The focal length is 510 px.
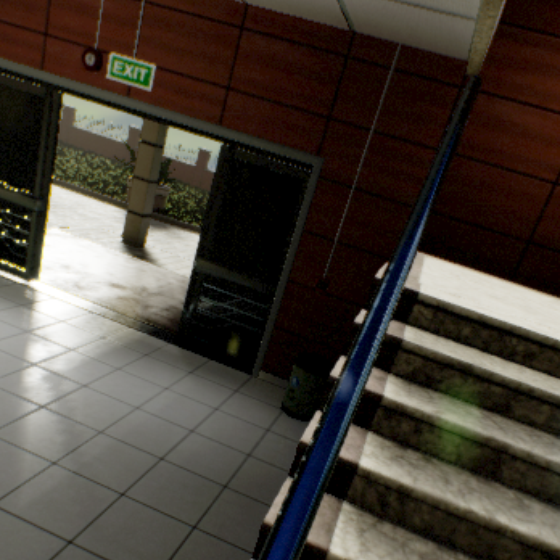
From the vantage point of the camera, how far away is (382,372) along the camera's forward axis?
2.29 meters

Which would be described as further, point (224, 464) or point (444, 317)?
point (224, 464)

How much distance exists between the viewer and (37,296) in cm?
586

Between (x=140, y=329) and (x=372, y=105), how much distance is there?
3.30 meters

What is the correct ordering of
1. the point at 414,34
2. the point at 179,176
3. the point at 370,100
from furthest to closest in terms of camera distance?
the point at 179,176, the point at 370,100, the point at 414,34

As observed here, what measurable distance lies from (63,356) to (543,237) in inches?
171

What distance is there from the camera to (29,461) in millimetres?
3094

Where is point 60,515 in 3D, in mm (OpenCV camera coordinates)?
(-1234, 1327, 2713)

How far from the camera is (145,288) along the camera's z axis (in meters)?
7.28

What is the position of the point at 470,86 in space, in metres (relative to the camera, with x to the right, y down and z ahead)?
(0.83, -0.82, 2.42)

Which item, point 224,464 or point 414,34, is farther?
point 414,34

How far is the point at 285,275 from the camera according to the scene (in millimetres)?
5164

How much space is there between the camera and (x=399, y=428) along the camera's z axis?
2.03 m

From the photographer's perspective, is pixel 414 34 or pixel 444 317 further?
pixel 414 34

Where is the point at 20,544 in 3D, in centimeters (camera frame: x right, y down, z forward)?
(-133, 135, 245)

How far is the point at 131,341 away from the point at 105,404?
1.42 metres

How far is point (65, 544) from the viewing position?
2.52 meters

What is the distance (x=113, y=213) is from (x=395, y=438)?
1500 centimetres

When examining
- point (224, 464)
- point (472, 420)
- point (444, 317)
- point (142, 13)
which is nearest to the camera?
point (472, 420)

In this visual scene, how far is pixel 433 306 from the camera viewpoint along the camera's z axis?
2.51m

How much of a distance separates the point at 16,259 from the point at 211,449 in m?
4.00

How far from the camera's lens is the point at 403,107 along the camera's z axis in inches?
186

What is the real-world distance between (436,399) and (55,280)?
560 centimetres
